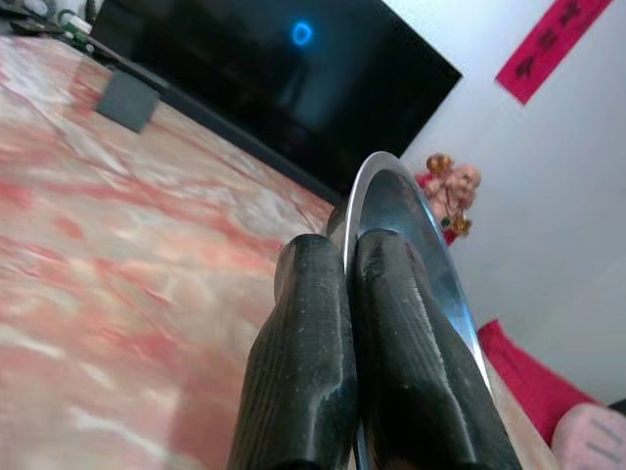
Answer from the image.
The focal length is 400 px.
Determine whether the surface at [384, 239] or the surface at [175, 348] is closer to the camera.
The surface at [384, 239]
What's farther from the viewpoint: the surface at [143, 413] or the surface at [67, 293]?
The surface at [67, 293]
From where this photo was taken, how far away is the surface at [95, 398]?
Approx. 7.9 inches
How far is the surface at [17, 310] from me, looking through this camera?
Approx. 8.5 inches
I want to know how far the surface at [16, 440] is from the camera.
Approx. 6.6 inches
What is the distance between the surface at [175, 348] and the surface at [17, 310], measured point to point?
Approx. 3.6 inches
I need the actual distance from the surface at [67, 293] to the surface at [16, 440], not the on-screen one.
Approx. 3.9 inches
